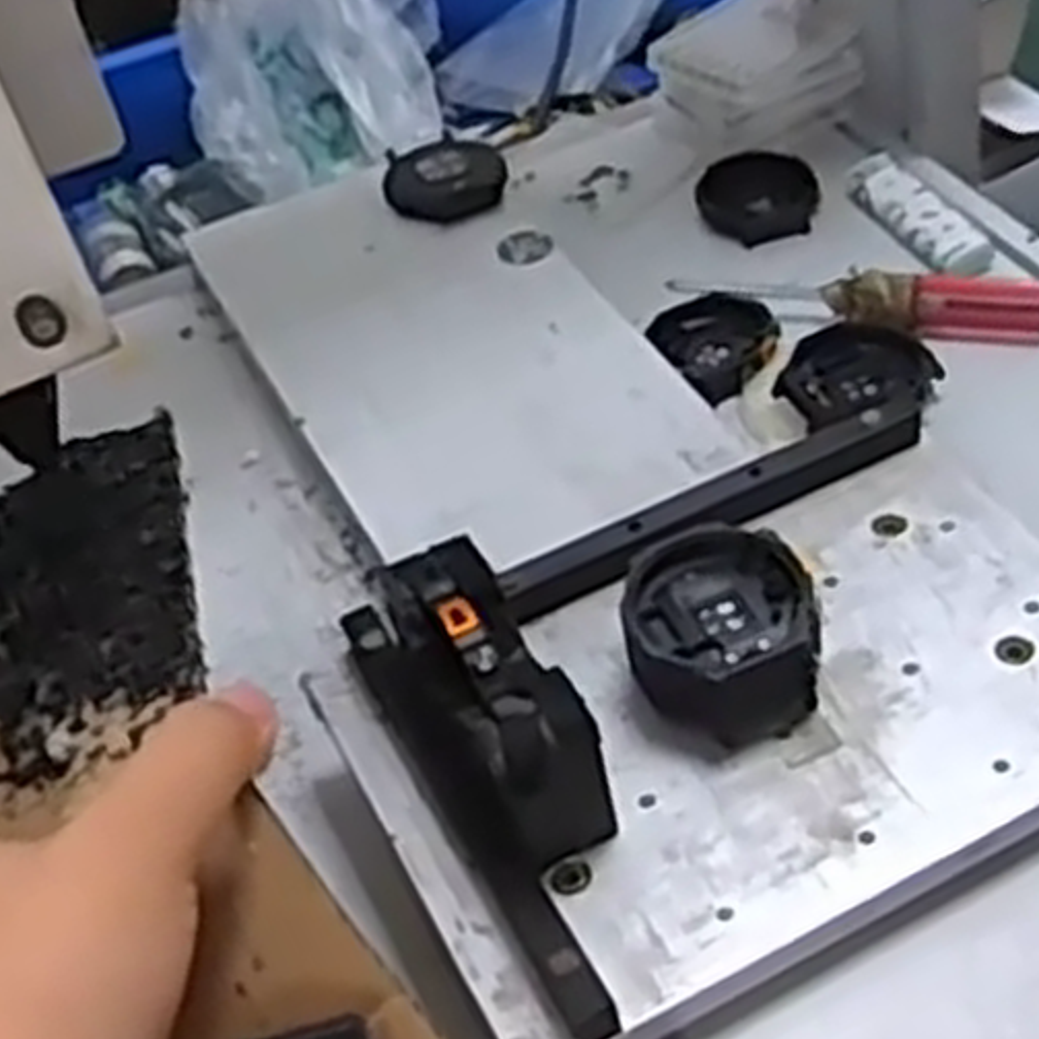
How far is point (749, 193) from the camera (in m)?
0.644
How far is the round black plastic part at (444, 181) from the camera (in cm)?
63.9
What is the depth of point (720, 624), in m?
0.406
